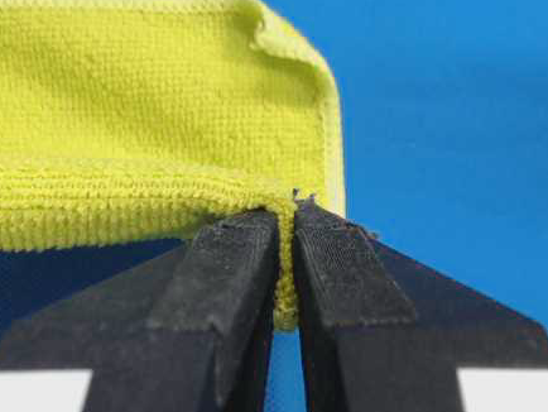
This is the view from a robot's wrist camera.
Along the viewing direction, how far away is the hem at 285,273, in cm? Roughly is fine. It's roughly 14 centimeters from the lens.
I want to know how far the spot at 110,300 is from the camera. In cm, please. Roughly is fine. The spot at 110,300 sits about 10 centimeters away.
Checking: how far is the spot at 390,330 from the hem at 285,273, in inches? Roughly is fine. roughly 2 inches
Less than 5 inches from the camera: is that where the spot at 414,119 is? No
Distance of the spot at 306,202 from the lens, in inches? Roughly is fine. Approximately 6 inches.
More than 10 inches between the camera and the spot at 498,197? No
